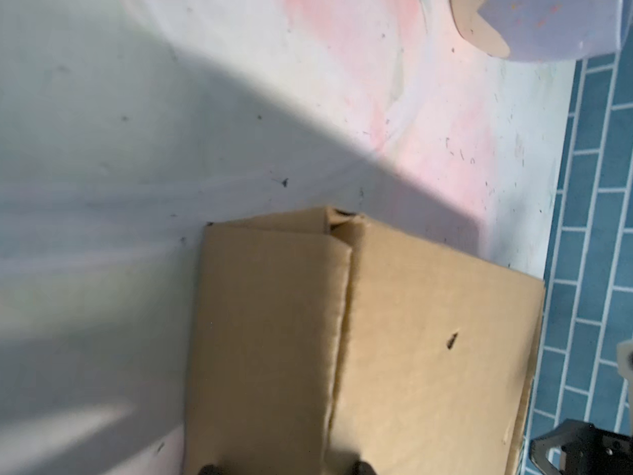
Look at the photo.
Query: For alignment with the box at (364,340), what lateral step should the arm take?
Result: Approximately 19 mm right.
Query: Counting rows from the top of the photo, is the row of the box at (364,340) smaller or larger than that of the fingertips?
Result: The row number is smaller for the box at (364,340).
